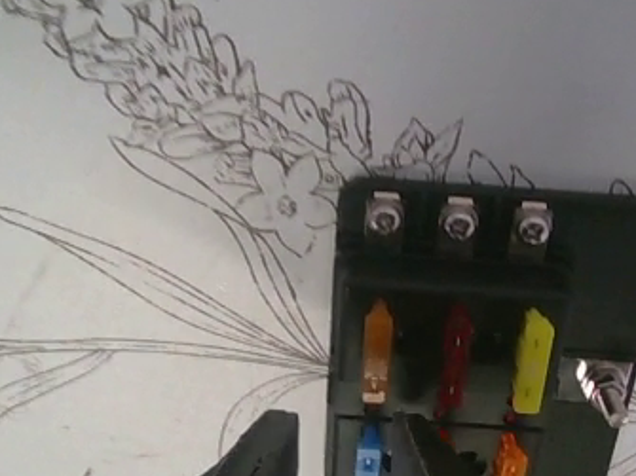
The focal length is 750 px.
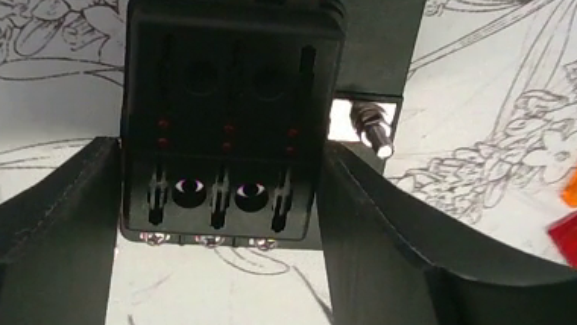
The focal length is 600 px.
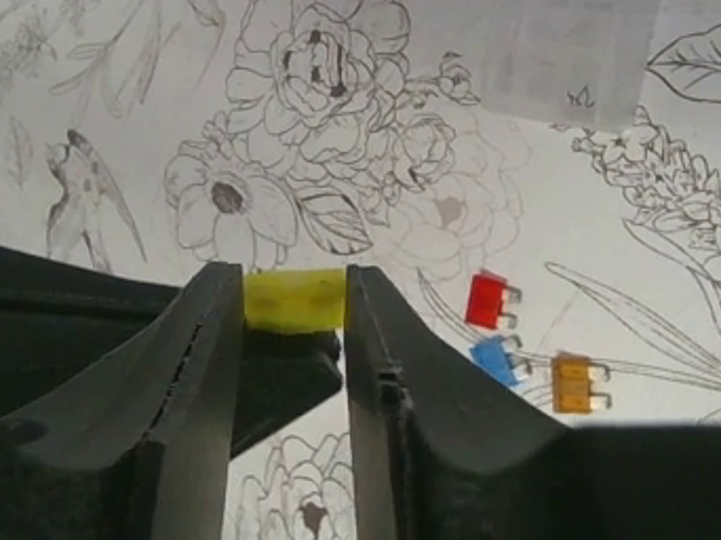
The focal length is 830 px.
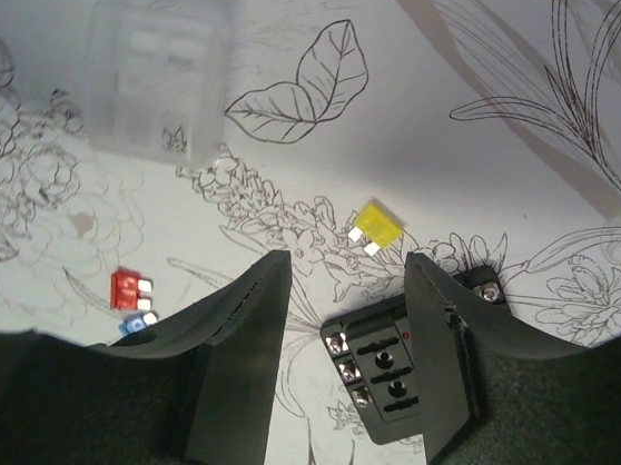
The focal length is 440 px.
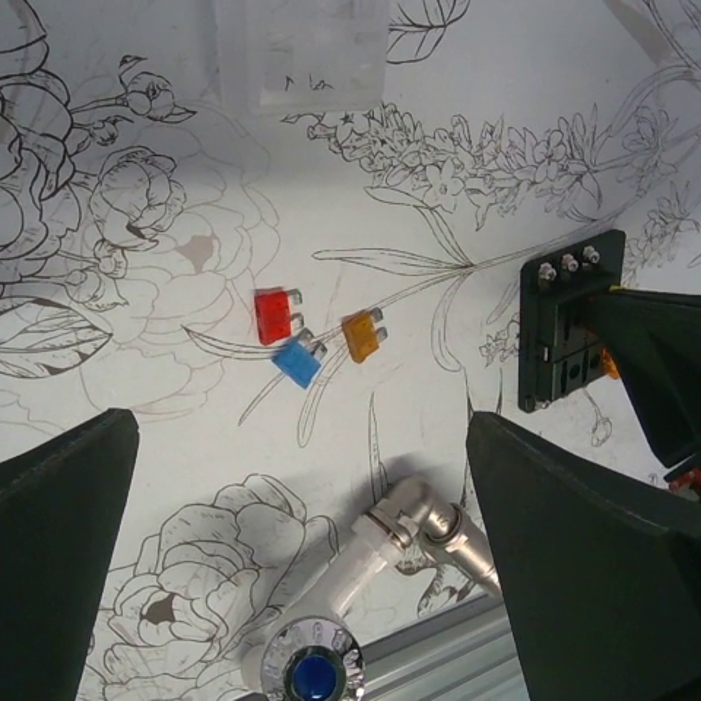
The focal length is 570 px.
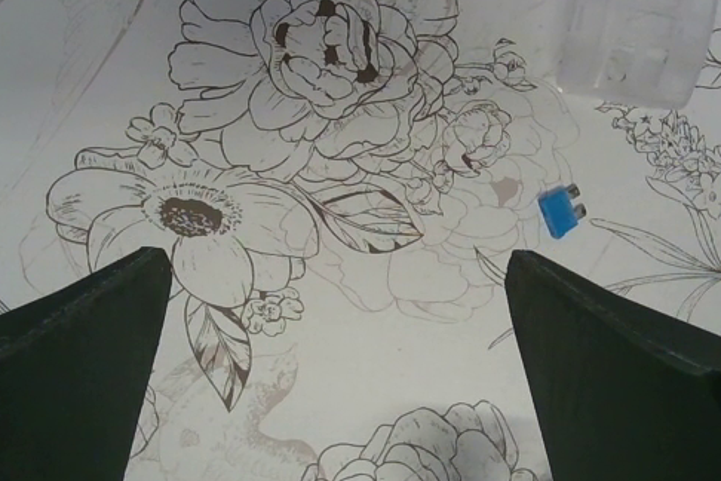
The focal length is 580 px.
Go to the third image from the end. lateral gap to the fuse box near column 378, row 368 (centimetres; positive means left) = -1.6
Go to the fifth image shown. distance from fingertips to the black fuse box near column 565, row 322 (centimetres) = 18.0
